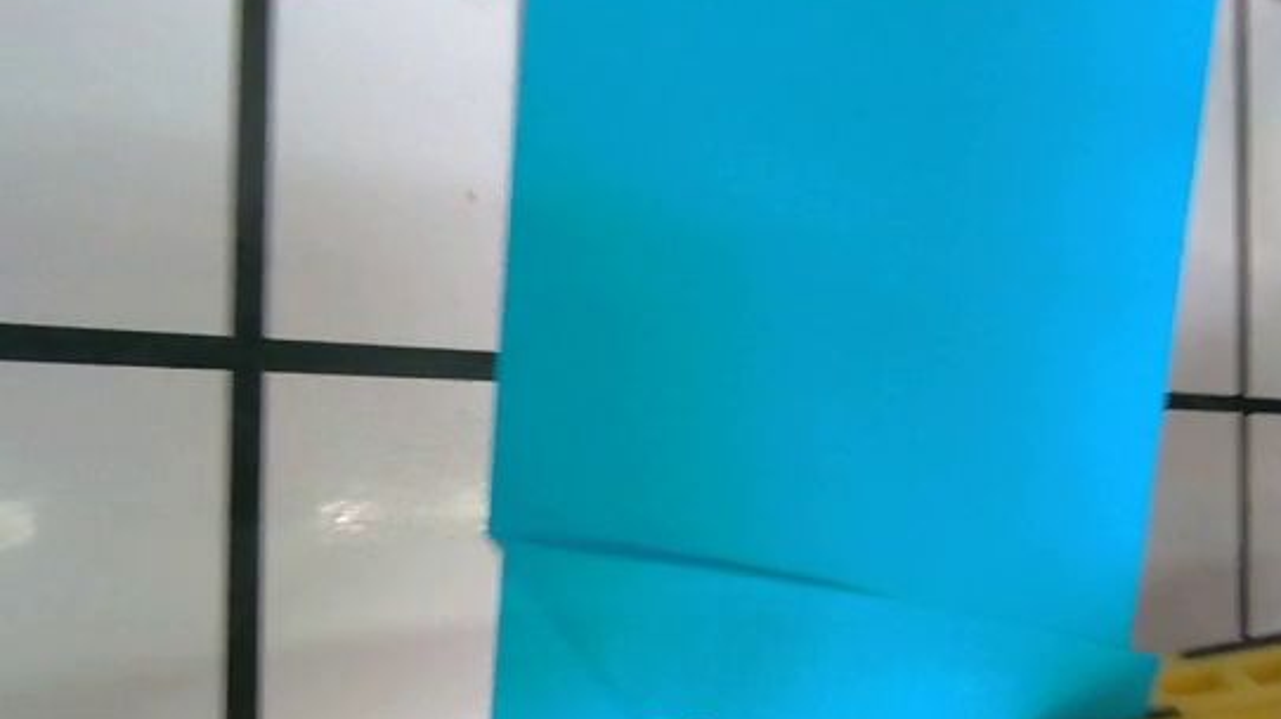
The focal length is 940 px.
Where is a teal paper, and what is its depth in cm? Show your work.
Location: (847, 214)
Opposite edges: (513, 205), (1176, 289)
Size in the image = sqrt((1176 - 513)^2 + (289 - 205)^2) = 668 px
Actual size ≈ 9.7 cm
Depth = focal length * actual size / size in the image = 940 * 9.7 / 668 = 13.6 cm
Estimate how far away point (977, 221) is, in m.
0.139
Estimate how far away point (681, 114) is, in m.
0.136
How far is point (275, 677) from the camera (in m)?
0.111
